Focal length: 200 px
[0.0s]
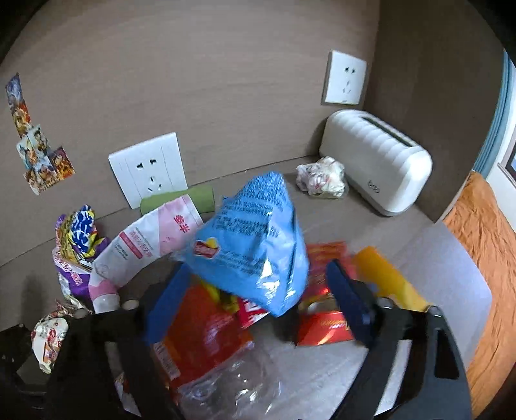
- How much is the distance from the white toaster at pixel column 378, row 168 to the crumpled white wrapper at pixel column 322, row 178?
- 7.7 cm.
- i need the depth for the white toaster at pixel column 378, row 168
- 21.6 cm.
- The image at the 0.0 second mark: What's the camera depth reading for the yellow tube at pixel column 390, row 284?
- 12.8 cm.
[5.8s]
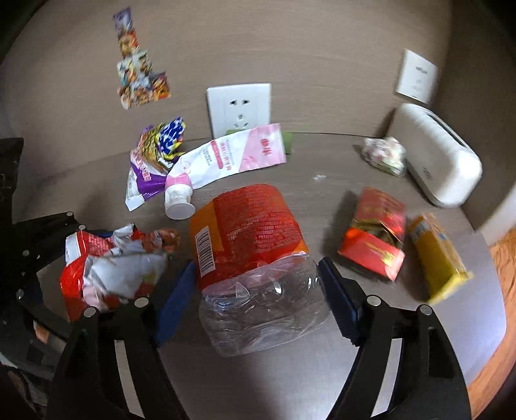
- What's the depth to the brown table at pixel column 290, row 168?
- 24.0 cm.
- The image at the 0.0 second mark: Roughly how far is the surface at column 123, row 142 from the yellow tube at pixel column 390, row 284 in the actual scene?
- 29.8 cm.
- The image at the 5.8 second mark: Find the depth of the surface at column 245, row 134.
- 21.3 cm.
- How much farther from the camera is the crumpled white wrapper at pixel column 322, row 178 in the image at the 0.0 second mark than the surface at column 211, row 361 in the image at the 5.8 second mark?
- 12.4 cm.
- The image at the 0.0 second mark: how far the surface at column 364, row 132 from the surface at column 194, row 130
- 21.9 cm.
